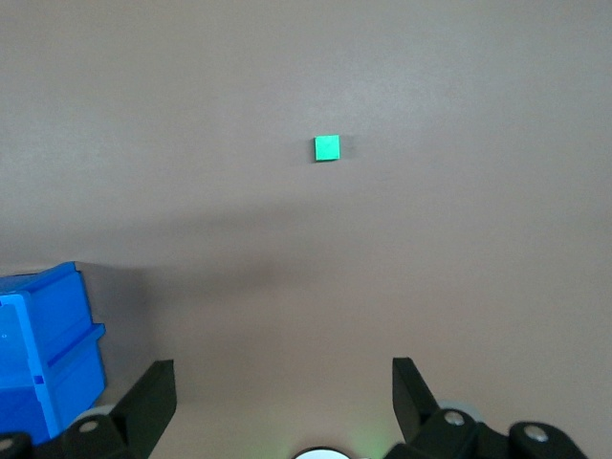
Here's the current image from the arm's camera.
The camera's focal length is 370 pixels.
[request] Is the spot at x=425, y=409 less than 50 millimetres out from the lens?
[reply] no
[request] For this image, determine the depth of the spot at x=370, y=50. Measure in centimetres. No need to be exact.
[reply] around 54 centimetres
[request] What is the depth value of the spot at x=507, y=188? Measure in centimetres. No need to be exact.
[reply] around 58 centimetres
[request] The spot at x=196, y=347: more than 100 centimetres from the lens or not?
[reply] no
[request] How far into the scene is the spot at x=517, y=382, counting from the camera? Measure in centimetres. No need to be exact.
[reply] around 65 centimetres
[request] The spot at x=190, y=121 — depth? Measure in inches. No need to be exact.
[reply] around 22 inches
